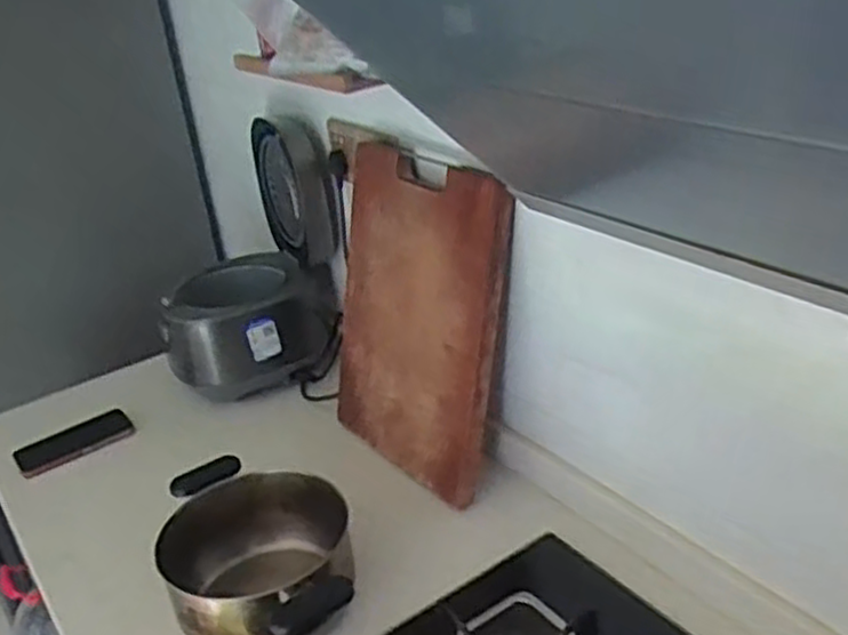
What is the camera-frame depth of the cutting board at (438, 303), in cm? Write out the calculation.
Edge pixels: (469, 168), (440, 499)
True size parallel to the image plane: about 41.6 cm
Size in pixels = sqrt((469 - 440)^2 + (499 - 168)^2) = 332 px
Focal length: about 860 px
Depth = focal length * true size / size in pixels = 860 * 41.6 / 332 = 107.8 cm
